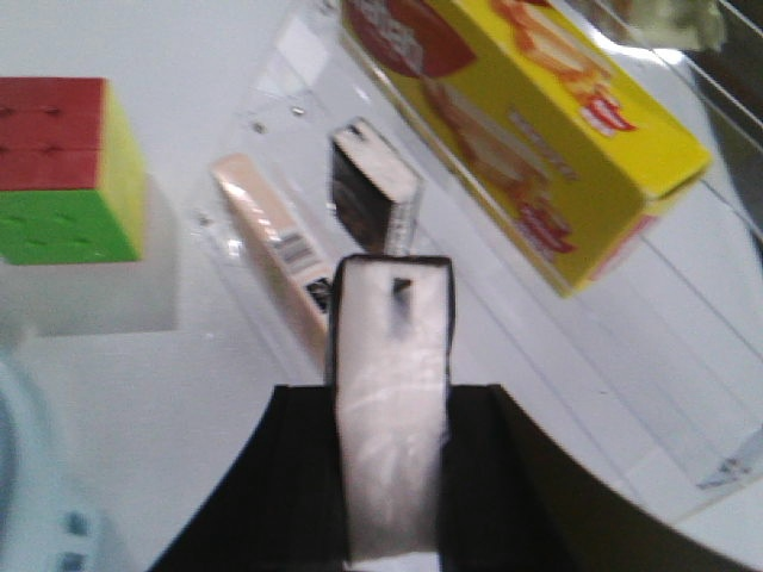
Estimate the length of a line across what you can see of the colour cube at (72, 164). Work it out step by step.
Real size ≈ 12.4 cm
Opposite edges: (72, 78), (72, 262)
Apparent size = 262 − 78 = 184 px
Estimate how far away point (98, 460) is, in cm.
36.6
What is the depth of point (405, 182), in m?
0.309
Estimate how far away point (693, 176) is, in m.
0.226
